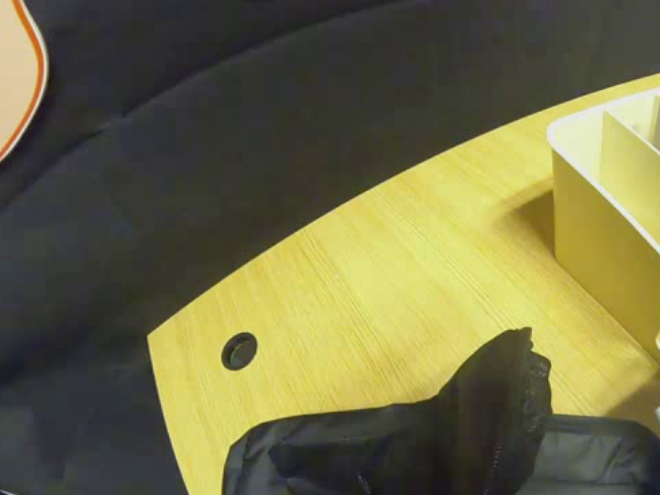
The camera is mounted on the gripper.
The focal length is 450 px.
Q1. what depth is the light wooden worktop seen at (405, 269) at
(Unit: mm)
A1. 533

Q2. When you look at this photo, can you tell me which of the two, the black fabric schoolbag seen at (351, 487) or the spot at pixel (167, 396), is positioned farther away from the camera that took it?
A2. spot at pixel (167, 396)

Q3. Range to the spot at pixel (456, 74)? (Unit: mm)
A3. 530

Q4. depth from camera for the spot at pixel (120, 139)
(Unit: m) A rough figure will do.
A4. 0.43

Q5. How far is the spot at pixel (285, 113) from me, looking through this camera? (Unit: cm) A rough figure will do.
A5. 49

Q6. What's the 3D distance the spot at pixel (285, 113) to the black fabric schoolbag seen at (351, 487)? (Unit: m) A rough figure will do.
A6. 0.44

